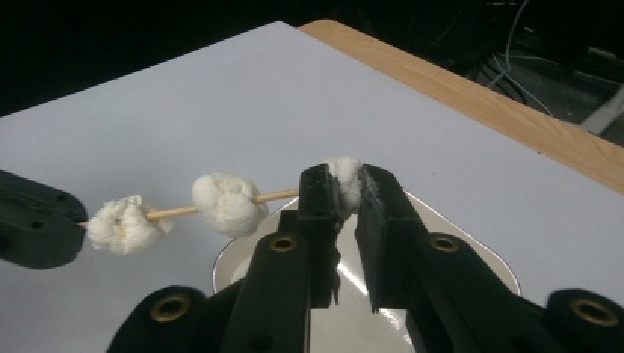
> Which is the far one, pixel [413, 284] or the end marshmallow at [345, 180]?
end marshmallow at [345, 180]
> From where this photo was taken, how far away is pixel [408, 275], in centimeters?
7.5
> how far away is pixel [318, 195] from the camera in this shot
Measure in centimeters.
8.5
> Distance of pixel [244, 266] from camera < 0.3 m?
Yes
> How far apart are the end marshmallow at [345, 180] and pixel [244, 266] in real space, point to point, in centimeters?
15.2
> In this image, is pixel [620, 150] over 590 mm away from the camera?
No
